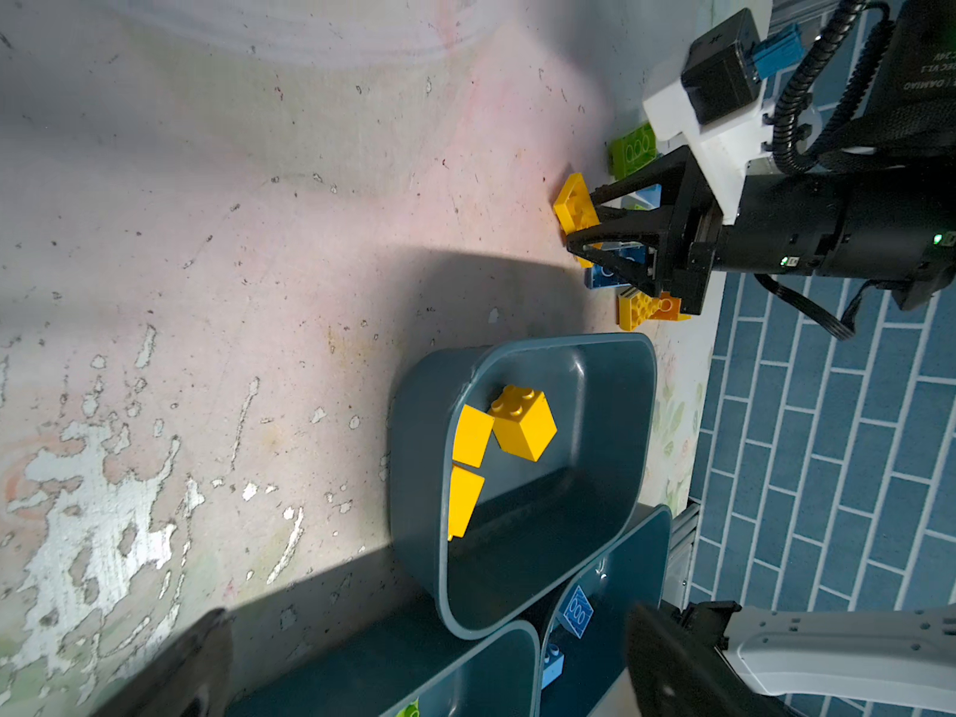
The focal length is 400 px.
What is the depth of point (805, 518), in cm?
64.1
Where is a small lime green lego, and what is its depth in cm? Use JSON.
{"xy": [636, 147], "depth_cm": 35.2}
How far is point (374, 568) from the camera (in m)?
0.264
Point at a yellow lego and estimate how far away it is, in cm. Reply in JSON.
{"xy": [520, 409], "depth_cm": 28.5}
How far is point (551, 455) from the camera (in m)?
0.374
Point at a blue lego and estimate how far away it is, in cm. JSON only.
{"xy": [576, 616], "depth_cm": 41.5}
